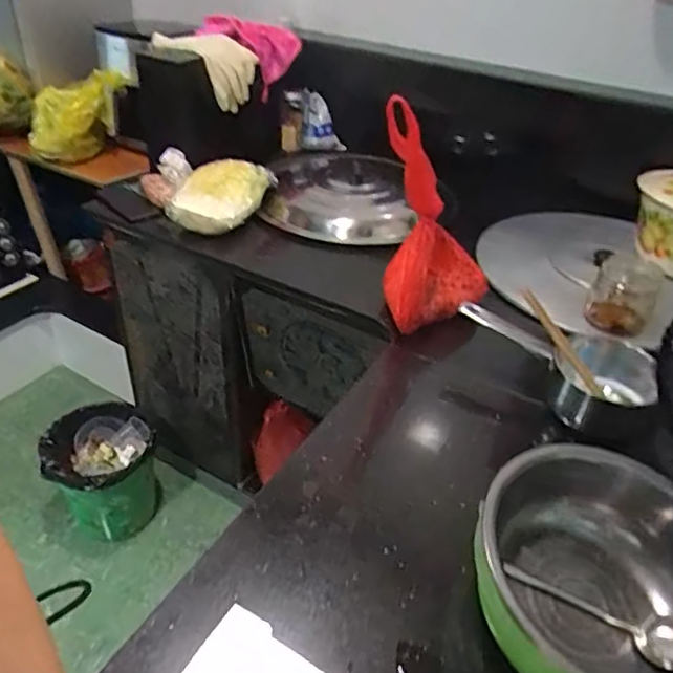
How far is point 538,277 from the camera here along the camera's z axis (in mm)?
1121

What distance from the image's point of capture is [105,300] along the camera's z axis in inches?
67.76

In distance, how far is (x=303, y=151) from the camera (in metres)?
1.422

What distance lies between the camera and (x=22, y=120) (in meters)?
1.427

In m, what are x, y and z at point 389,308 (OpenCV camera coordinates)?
(0.087, -0.046, 0.960)

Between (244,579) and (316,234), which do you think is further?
(316,234)

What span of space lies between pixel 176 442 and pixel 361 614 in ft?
3.398

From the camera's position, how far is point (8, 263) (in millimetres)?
1628

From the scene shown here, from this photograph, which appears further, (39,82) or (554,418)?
(39,82)

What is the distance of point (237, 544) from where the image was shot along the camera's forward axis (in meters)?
0.613

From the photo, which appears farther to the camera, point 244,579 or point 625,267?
point 625,267

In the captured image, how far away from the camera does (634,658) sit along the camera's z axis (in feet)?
1.721

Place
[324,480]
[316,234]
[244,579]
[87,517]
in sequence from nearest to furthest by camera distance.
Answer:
[244,579] → [324,480] → [316,234] → [87,517]

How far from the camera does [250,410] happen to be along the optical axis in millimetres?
1330

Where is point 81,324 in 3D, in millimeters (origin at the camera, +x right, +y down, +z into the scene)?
(-725, -34, 1659)

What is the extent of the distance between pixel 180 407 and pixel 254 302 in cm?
45.6

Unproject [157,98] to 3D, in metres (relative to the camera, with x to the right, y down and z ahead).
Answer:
(-0.390, -0.520, 1.275)

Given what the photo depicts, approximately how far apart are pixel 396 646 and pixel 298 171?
110.5 cm

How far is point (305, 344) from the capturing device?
111.6 cm

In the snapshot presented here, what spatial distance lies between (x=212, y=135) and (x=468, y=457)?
33.42 inches

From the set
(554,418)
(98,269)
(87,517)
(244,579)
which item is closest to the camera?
(244,579)

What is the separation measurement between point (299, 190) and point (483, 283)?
1.762 feet

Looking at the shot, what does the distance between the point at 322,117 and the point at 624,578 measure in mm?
1145
